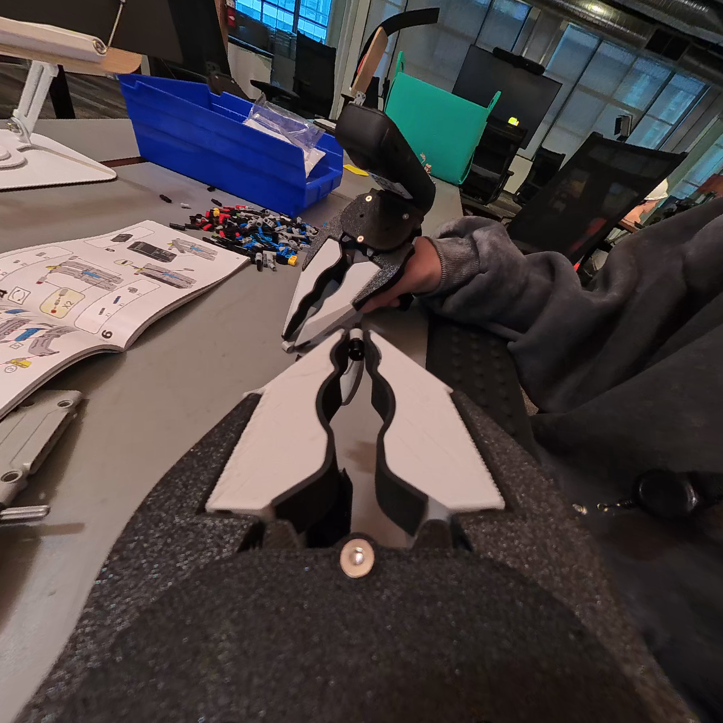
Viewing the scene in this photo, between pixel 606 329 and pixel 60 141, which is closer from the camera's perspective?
pixel 606 329

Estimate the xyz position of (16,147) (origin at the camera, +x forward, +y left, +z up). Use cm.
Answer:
(37.5, 42.6, 26.4)

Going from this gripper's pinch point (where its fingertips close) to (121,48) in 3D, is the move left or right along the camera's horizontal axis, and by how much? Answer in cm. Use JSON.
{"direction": "left", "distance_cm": 27.5}

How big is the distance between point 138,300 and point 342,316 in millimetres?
166

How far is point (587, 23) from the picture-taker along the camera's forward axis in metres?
4.496

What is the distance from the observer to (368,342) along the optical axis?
12.6 centimetres

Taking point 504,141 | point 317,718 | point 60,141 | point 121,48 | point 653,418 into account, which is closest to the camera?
point 317,718

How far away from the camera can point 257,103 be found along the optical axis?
21.61 inches

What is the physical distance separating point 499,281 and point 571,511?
0.303 metres

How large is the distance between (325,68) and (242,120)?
3.310 meters

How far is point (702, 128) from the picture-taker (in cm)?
487.8

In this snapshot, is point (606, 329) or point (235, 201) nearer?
point (606, 329)

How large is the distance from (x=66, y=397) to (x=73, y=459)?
3.9 cm

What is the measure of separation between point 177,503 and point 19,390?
18.0cm

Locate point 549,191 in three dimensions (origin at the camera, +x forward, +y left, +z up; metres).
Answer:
(1.263, -0.783, 0.708)

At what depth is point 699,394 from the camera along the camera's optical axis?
20.6 centimetres

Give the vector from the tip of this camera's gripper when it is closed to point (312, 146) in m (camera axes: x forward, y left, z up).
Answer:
(0.407, 0.091, 0.383)

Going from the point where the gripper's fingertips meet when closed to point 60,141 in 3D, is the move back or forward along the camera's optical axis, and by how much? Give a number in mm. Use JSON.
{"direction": "forward", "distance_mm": 292}

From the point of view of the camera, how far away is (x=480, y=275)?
32.0cm

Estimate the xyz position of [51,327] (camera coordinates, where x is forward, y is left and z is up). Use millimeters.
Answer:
(200, 205, 23)

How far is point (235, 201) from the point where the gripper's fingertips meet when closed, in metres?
0.454

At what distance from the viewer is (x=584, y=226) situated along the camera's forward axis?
41.84 inches

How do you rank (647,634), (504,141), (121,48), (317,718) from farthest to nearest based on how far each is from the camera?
(504,141), (121,48), (647,634), (317,718)

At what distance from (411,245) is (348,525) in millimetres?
219

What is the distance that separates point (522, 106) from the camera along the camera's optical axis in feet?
15.344

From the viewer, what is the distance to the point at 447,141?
1191 millimetres

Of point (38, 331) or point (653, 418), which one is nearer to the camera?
point (38, 331)
